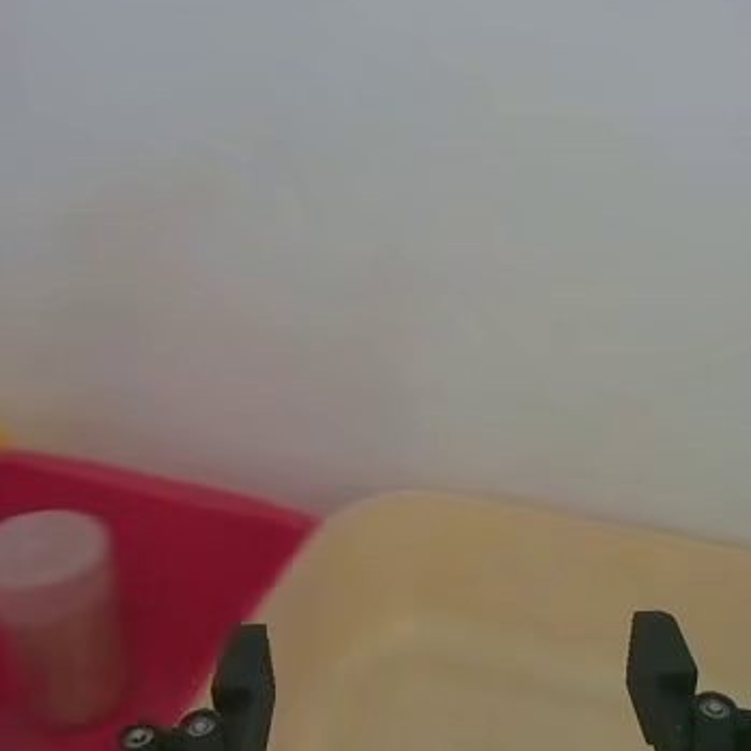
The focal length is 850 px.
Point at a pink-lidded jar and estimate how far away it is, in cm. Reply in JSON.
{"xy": [41, 571], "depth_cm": 32.0}
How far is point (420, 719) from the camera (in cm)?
37.6
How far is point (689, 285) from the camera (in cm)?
31.9
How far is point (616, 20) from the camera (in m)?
0.277
